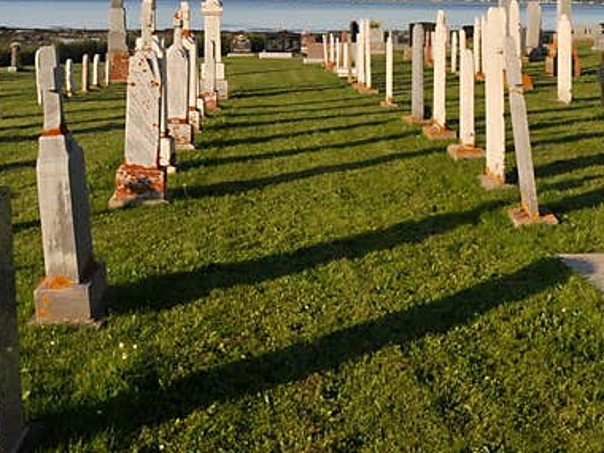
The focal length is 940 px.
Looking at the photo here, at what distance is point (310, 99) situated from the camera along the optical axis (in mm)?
23798

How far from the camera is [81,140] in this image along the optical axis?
57.6 ft

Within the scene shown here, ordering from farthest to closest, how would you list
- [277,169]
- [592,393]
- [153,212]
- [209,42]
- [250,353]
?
[209,42], [277,169], [153,212], [250,353], [592,393]

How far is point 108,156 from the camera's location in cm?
1491

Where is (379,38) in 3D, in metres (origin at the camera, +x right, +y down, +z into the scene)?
(3.21, -7.88, 39.28)

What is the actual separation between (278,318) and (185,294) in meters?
1.03

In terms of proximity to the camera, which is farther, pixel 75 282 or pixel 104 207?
pixel 104 207

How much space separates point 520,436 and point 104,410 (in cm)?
229

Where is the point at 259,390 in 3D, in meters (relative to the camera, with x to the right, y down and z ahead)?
(-0.23, 0.95, 5.71)

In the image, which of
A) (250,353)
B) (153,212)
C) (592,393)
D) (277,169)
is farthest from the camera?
(277,169)

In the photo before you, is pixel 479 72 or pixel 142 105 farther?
pixel 479 72

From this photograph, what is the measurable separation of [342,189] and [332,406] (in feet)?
21.2

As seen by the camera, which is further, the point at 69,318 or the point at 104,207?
the point at 104,207

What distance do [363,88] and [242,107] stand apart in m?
4.67

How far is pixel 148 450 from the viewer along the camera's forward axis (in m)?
5.10

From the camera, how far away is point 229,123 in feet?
63.1

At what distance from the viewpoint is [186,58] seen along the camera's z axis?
15268 millimetres

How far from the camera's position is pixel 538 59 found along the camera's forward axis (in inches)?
1266

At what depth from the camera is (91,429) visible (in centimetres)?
532

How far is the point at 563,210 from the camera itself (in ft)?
32.6

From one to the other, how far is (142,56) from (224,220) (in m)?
2.22

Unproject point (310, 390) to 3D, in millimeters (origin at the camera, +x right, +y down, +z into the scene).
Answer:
(63, 951, 5657)

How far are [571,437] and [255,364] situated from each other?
211 centimetres
